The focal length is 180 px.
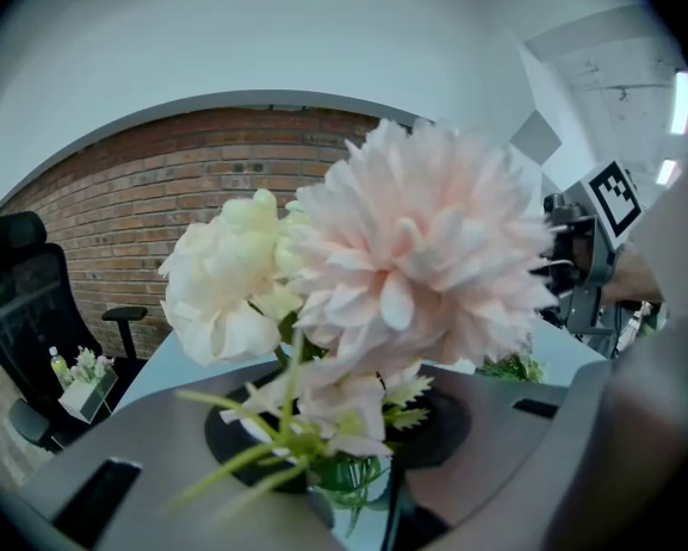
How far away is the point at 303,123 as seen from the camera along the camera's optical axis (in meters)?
0.52

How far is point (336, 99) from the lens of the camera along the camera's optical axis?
1.430 ft

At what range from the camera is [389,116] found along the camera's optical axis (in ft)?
1.71

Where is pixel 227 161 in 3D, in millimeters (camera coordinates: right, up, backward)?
(-415, 409, -501)

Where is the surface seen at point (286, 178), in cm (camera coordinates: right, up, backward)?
(-20.5, 35.3, -58.1)

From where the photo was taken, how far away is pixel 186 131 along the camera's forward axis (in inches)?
16.11

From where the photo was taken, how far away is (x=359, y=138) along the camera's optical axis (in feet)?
1.94

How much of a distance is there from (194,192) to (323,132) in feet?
1.75

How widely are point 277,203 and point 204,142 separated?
37.2 cm

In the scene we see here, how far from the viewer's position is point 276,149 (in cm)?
53.5

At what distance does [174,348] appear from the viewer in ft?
0.94

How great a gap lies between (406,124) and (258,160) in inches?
23.06

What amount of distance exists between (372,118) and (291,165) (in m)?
0.38

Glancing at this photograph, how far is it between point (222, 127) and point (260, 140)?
0.524 feet

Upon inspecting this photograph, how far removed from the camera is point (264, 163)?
1.778 ft

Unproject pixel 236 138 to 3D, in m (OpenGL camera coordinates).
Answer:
(-0.379, 0.489, -0.481)

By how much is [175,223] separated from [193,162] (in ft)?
0.80

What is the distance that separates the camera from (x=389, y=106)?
1.505ft
